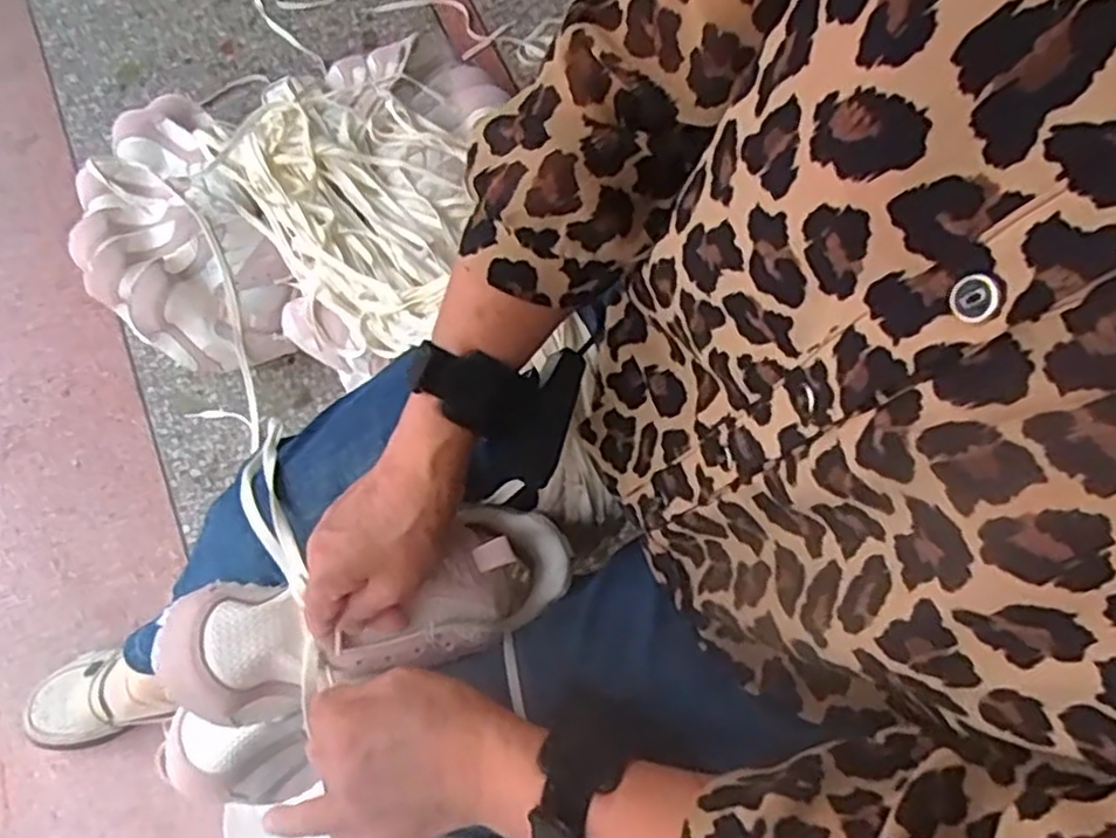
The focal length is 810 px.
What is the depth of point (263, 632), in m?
0.456
